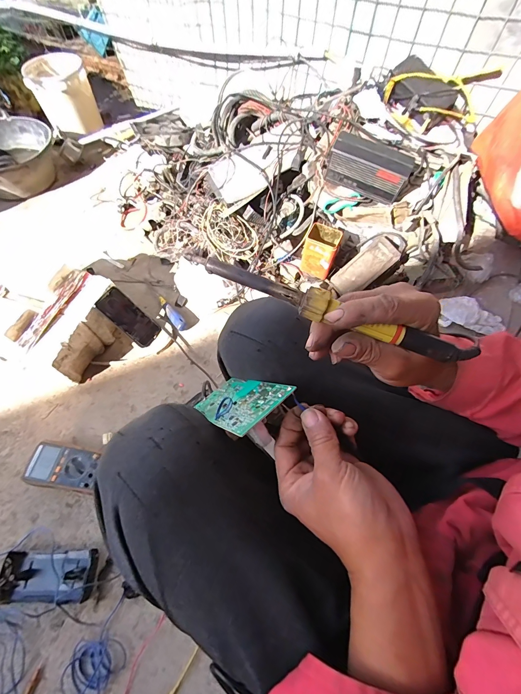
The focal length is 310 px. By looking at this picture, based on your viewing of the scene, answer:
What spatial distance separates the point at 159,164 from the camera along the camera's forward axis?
44.12 inches

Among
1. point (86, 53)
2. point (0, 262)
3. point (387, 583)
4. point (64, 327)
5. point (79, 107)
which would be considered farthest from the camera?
point (86, 53)

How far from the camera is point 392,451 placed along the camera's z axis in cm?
33.1

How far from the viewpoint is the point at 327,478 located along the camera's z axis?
23.5cm

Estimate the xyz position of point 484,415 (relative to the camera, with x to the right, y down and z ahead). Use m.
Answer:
(0.236, 0.072, 0.327)

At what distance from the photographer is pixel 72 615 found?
56.0 cm

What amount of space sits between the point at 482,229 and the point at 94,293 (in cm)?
117.5

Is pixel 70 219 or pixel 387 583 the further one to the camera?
pixel 70 219

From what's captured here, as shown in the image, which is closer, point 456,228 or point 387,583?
point 387,583

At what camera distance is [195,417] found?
0.949ft

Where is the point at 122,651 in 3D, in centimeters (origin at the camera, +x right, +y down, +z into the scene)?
(-23.7, 52.6, 53.4)

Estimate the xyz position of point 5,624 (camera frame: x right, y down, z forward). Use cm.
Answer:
(-46.2, 50.2, 56.1)

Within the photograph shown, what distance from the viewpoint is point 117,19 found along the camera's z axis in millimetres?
1099

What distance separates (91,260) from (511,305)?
128.8 centimetres

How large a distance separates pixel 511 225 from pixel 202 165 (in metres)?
0.92

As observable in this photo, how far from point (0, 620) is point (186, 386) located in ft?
1.77

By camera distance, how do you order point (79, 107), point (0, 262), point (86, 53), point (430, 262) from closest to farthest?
point (430, 262) < point (0, 262) < point (79, 107) < point (86, 53)

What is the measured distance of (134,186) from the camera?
1.14 metres

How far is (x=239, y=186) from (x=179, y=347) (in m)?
0.50

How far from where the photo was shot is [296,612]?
9.41 inches

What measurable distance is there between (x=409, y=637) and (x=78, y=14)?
73.25 inches

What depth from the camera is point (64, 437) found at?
0.74 metres

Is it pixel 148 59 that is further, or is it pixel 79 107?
pixel 79 107
